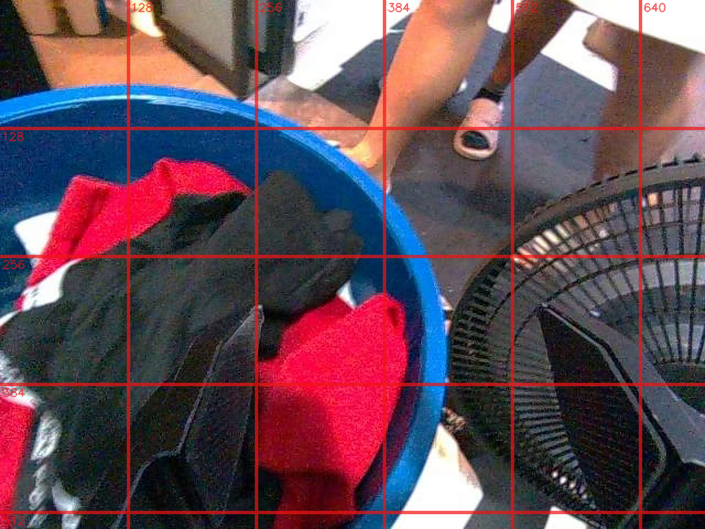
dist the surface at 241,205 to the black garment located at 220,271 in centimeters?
roughly 5.0 centimetres
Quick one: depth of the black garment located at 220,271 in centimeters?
roughly 20.1 centimetres
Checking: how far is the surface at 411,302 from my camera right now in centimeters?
roughly 25.9 centimetres
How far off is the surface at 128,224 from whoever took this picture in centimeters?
roughly 28.9 centimetres
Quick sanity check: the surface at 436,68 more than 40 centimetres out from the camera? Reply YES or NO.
YES
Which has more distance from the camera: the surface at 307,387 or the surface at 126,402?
the surface at 307,387
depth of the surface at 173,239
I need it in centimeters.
roughly 25.3 centimetres
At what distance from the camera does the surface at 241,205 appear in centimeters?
roughly 23.7 centimetres
